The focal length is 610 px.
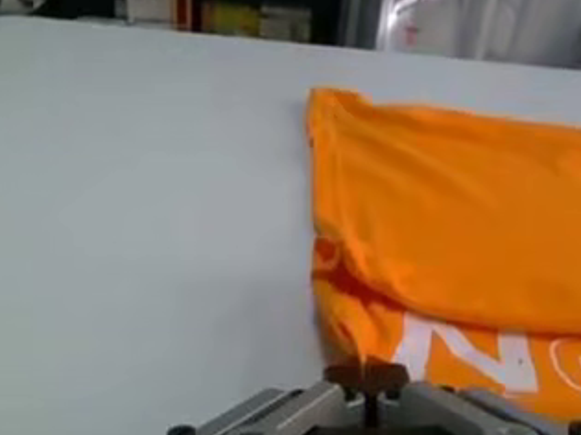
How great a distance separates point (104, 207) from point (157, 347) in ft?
0.388

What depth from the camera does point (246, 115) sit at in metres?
0.475

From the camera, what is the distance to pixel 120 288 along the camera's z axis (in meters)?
0.291

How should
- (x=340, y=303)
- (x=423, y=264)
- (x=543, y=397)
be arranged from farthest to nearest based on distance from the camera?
(x=423, y=264), (x=340, y=303), (x=543, y=397)

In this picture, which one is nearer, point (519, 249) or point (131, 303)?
point (131, 303)

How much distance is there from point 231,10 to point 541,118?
1393 mm

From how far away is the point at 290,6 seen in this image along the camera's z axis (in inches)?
69.56

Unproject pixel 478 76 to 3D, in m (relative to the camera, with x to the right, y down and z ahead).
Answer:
(0.189, -0.141, 0.601)

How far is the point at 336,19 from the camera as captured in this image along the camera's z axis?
1.808 m

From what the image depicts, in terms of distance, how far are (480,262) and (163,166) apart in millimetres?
205

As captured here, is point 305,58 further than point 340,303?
Yes

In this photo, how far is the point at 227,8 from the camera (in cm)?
176.2

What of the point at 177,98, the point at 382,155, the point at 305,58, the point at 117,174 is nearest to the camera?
the point at 117,174

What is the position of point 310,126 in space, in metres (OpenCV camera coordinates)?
(0.015, -0.067, 0.449)

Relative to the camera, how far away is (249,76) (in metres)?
0.545

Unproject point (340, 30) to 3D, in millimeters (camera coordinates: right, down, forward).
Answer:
(145, -538, 1760)

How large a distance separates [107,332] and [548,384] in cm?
19.1

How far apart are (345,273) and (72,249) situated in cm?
13.9

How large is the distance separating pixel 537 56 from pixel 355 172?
1727 mm

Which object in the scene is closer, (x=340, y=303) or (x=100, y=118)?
(x=340, y=303)

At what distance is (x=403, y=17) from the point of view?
4.978ft

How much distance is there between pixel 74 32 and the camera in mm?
608

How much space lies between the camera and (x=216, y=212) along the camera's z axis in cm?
35.4
